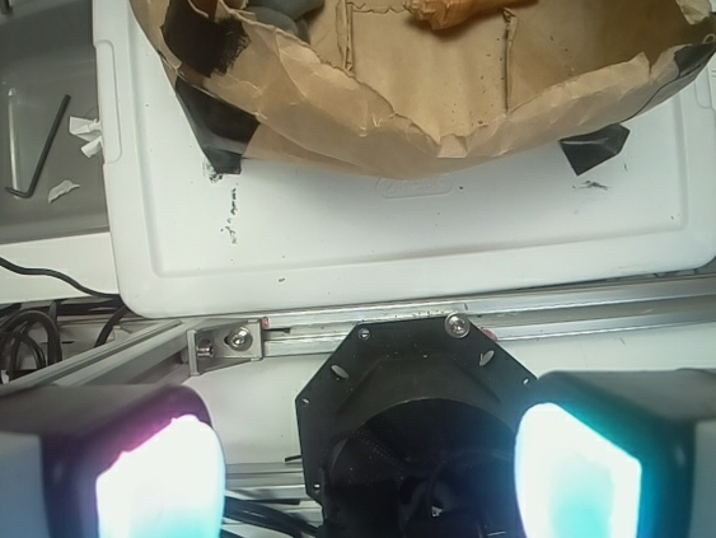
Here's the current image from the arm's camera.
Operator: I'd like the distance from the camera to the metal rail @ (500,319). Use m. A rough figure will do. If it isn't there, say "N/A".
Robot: 0.27
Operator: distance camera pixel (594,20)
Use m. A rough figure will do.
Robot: 0.26
